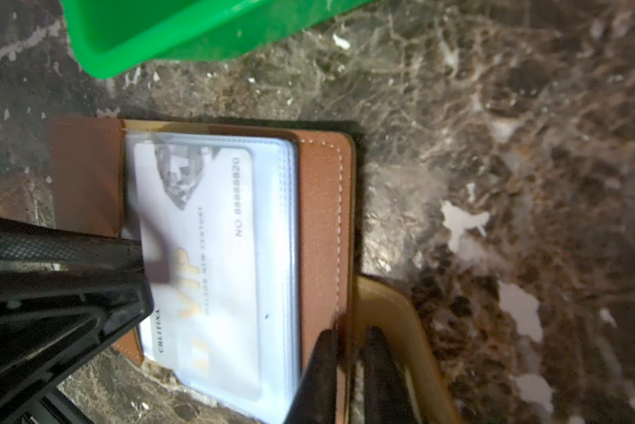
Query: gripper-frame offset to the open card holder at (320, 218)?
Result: 0.7 cm left, then 3.4 cm up, then 1.5 cm forward
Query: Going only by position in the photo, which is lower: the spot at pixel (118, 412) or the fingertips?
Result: the spot at pixel (118, 412)
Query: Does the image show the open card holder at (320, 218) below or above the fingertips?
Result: above
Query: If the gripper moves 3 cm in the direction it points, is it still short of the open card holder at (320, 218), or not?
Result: no
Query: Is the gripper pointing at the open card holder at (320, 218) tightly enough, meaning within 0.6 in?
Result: no
